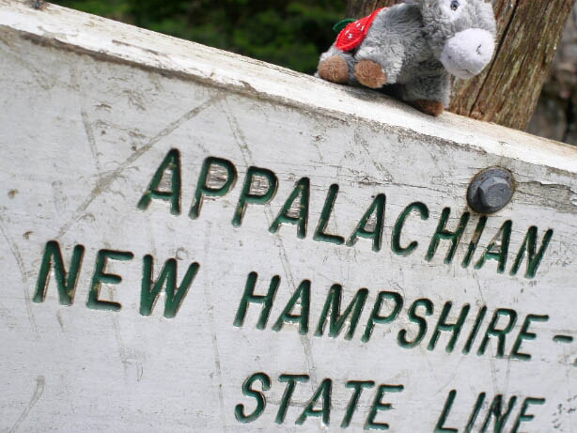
The metal bolt head at (491, 190) — how wide is it in reality? A rough figure will do.
That'd be about 28 mm.
